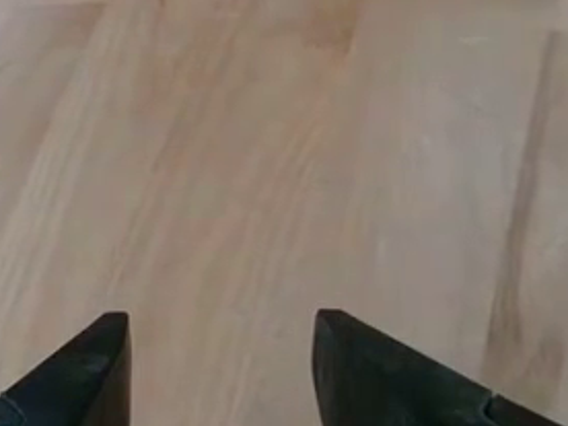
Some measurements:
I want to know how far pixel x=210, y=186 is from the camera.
18.0 cm
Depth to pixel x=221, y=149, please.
18.5 cm
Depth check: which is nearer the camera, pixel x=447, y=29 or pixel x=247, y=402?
pixel x=247, y=402
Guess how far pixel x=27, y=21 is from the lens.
24.3 cm
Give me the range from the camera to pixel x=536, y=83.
16.7 cm
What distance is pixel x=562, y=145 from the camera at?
15.7 cm
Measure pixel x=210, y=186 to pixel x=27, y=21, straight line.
12.0 cm
